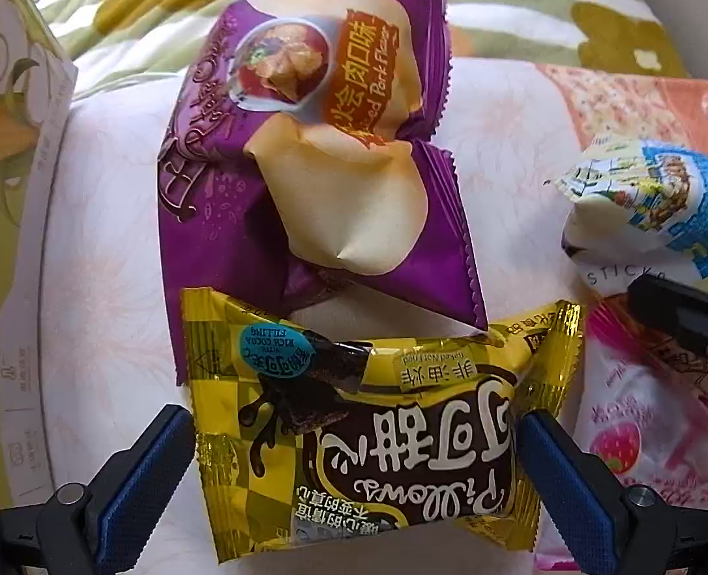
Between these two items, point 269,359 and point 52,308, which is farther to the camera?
point 52,308

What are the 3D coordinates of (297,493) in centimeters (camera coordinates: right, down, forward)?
(-1.4, 5.0, 8.9)

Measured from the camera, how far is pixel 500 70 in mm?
171

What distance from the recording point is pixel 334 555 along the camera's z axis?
0.114m

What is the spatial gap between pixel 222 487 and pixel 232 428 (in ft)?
0.059

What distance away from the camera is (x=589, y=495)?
62mm

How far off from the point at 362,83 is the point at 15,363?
0.528 ft

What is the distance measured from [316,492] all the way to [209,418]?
3.2cm

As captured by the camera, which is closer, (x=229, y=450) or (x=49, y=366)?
(x=229, y=450)

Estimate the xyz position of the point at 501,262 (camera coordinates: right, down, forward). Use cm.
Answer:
(5.4, -1.0, 14.2)

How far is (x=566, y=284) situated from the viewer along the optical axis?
0.142 m

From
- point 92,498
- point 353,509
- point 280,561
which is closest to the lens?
point 92,498

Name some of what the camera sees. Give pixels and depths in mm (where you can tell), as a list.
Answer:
- pale cushion (110, 292): 131 mm
- pink strawberry packet (645, 422)
- purple pork-flavour bag (319, 161): 84 mm

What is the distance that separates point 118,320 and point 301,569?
4.33 inches

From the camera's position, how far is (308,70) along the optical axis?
0.081m

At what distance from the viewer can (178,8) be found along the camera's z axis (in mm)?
382

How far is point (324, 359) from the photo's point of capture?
0.292ft

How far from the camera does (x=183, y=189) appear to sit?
9.8 cm
